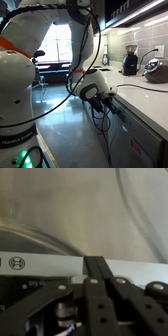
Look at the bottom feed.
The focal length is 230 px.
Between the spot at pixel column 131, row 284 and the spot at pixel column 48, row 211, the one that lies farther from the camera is the spot at pixel column 48, row 211.
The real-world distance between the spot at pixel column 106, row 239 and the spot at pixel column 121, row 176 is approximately 0.157 m.
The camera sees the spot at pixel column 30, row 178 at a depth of 0.286 m.
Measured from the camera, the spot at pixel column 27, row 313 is 0.097 m away.
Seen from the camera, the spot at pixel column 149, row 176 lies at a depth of 0.391 m.
